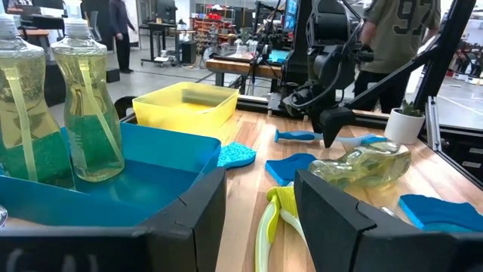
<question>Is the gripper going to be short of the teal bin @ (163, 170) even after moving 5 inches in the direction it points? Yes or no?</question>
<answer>Yes.</answer>
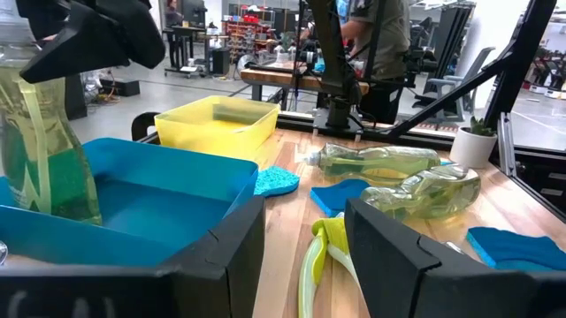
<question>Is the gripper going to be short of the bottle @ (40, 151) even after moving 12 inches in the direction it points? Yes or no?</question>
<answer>No.</answer>
